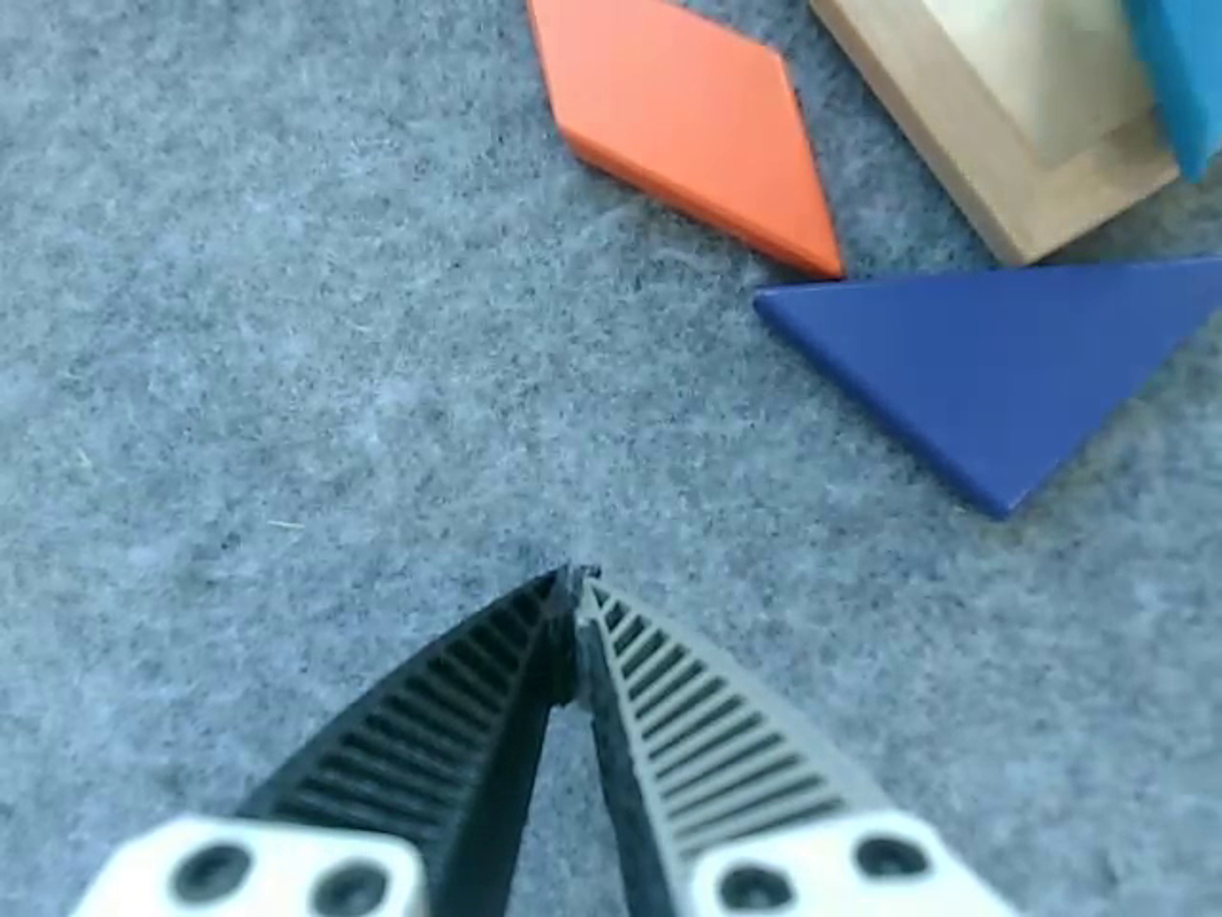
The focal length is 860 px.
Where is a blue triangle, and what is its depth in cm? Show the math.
Pixel: (995, 371)
Opposite edges: (988, 273), (1005, 513)
Apparent size = sqrt((1005 - 988)^2 + (513 - 273)^2) = 241 px
Real size ≈ 3.4 cm
Depth = focal length * real size / apparent size = 860 * 3.4 / 241 = 12.1 cm
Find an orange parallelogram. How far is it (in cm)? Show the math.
Pixel: (669, 100)
Opposite edges: (655, 195), (736, 35)
Apparent size = sqrt((736 - 655)^2 + (195 - 35)^2) = 179 px
Real size ≈ 2.6 cm
Depth = focal length * real size / apparent size = 860 * 2.6 / 179 = 12.5 cm
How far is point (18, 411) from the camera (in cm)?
15.7
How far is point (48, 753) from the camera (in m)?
0.150
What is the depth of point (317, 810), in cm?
8.1
